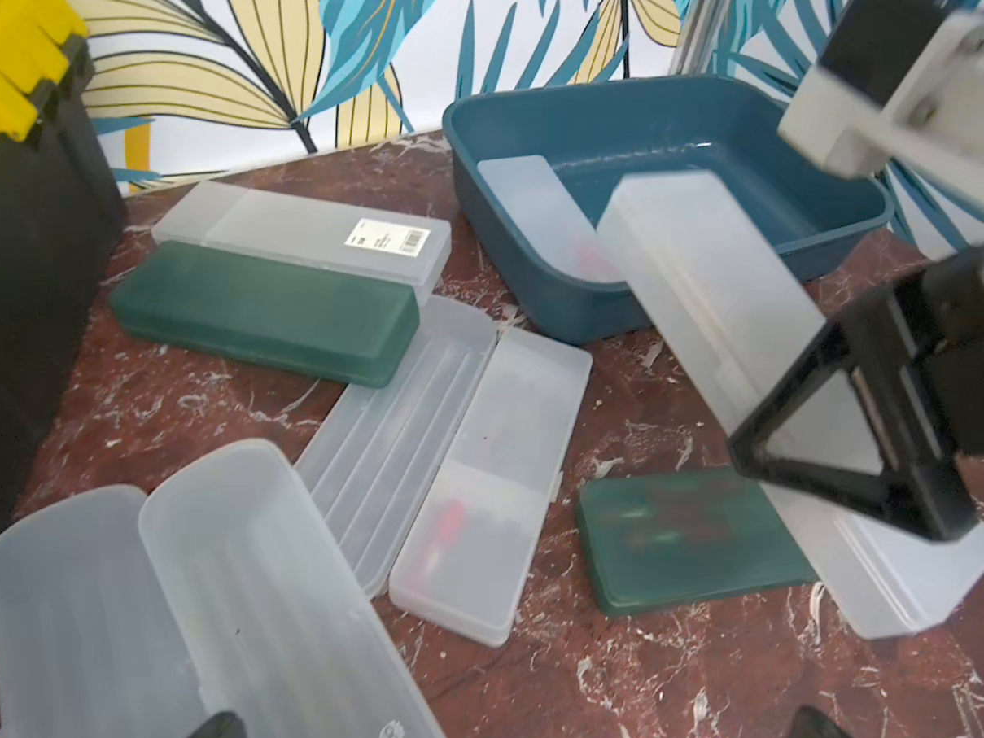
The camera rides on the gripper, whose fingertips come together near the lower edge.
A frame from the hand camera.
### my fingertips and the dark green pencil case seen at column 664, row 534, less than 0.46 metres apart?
yes

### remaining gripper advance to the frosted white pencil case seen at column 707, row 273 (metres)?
about 0.178 metres

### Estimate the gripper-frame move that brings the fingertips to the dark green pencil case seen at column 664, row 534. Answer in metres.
right by 0.088 metres, then down by 0.113 metres, then forward by 0.195 metres

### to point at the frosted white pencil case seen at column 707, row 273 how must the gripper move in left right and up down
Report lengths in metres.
right by 0.085 metres, then up by 0.033 metres

